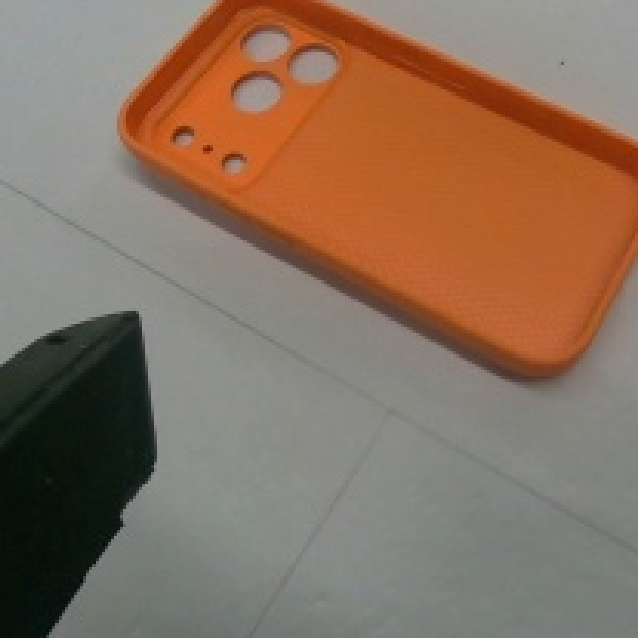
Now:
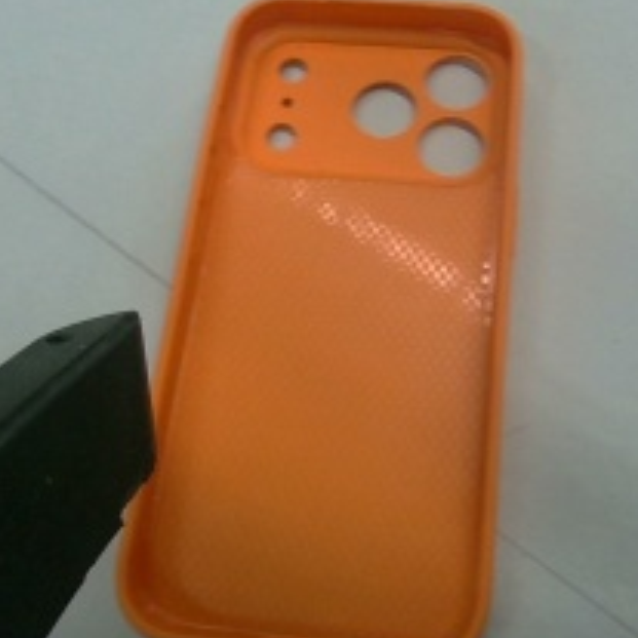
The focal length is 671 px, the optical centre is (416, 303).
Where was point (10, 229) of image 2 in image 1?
[34, 250]
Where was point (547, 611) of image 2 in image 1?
[507, 512]
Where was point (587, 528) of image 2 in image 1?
[535, 441]
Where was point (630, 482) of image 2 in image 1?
[568, 400]
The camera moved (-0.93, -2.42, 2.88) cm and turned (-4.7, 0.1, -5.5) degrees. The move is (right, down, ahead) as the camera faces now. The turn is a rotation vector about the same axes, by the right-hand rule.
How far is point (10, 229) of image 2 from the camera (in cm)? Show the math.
Match in image 1: (34, 250)
Lens distortion: small
Corrected for the turn = (34, 250) rotated by (4.7, -0.1, 5.5) degrees = (37, 157)
Parallax in y = 157 - 229 = -72 px
Pixels from centre = 157 - 303 = -146 px
Depth = (focal length × move down - pixels from centre × move ahead) / parallax = (671 × (-2.42) - (-146) × 2.88) / (-72) = (-1623.82 - (-420.48)) / (-72) = -1203.34 / (-72) = 16.7 cm
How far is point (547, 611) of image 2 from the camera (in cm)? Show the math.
Match in image 1: (507, 512)
Lens distortion: small
Corrected for the turn = (507, 512) rotated by (4.7, -0.1, 5.5) degrees = (486, 460)
Parallax in y = 460 - 611 = -151 px
Pixels from centre = 460 - 303 = 157 px
Depth = (focal length × move down - pixels from centre × move ahead) / parallax = (671 × (-2.42) - 157 × 2.88) / (-151) = (-1623.82 - 452.16) / (-151) = -2075.98 / (-151) = 13.7 cm
